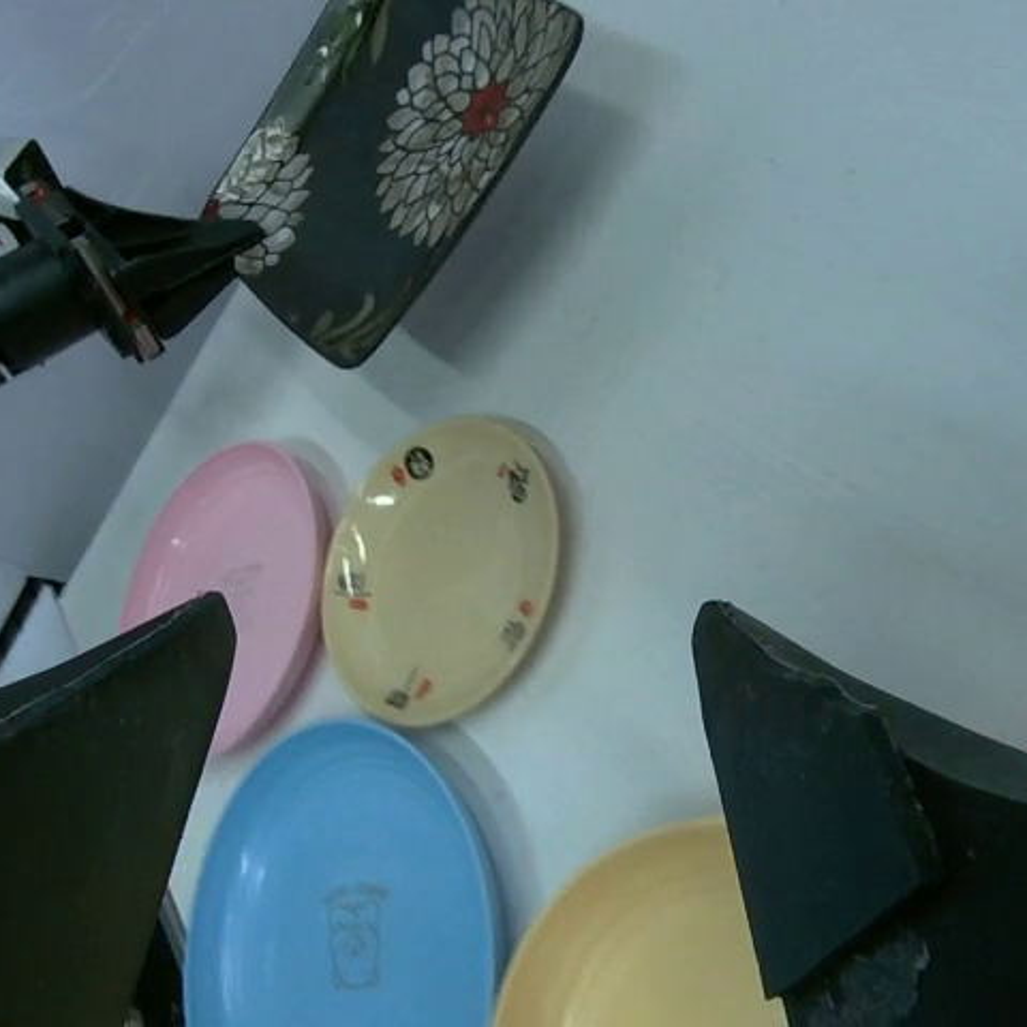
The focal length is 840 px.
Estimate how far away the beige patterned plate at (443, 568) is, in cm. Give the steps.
True span ≈ 15.2 cm
Edges: (413, 729), (470, 417)
Span in pixels = sqrt((470 - 413)^2 + (729 - 417)^2) = 317 px
Distance from the camera = focal length * true span / span in pixels = 840 * 15.2 / 317 = 40.3 cm
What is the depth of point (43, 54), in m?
0.538
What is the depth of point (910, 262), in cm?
30.9
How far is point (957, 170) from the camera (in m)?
0.307
